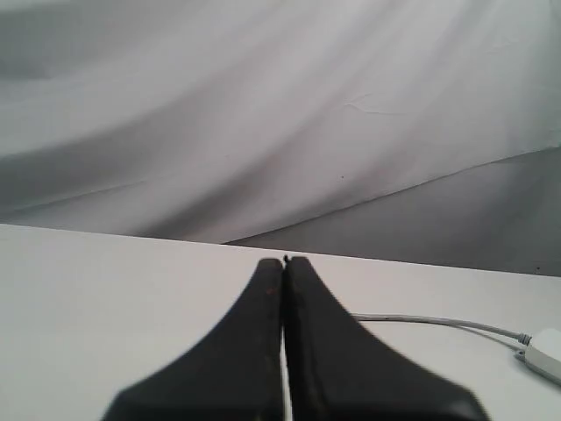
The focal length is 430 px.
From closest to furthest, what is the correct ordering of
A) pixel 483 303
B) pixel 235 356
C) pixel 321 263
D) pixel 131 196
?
pixel 235 356
pixel 483 303
pixel 321 263
pixel 131 196

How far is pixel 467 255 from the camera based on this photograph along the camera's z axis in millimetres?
1079

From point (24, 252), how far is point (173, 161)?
0.339 metres

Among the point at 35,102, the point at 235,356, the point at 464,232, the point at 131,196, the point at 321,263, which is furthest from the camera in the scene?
the point at 464,232

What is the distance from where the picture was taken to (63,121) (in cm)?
83.0

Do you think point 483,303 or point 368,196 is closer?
point 483,303

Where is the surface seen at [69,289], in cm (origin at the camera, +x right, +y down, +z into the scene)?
(-26.0, 12.3, 54.1)

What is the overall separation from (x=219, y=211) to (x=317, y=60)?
1.252 feet

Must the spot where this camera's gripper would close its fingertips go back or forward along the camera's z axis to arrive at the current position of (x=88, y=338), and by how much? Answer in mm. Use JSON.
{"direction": "forward", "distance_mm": 336}

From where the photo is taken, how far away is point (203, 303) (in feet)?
1.768

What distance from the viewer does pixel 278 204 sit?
3.169 ft

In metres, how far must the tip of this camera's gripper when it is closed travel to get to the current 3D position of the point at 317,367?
0.055

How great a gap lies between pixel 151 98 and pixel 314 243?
48.1cm

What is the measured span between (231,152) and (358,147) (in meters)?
0.275

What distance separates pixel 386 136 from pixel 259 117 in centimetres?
28.2

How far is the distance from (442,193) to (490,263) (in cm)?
24.7

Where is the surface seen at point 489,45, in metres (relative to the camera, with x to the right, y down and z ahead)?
(0.433, -0.300, 0.897)

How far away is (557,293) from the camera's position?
0.680m

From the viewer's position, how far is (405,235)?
3.406ft

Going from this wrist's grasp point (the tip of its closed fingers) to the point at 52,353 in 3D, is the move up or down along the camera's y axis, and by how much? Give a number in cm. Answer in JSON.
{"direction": "down", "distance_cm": 12.9}

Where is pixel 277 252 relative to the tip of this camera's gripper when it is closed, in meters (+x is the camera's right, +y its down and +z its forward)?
(-0.004, 0.070, 0.595)

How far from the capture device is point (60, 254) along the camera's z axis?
0.626 m

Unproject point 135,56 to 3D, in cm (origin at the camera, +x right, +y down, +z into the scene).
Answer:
(-27.0, -25.3, 81.7)

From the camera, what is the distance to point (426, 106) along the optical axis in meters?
0.930

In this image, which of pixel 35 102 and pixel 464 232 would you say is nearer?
pixel 35 102

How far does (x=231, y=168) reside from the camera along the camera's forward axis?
919 mm
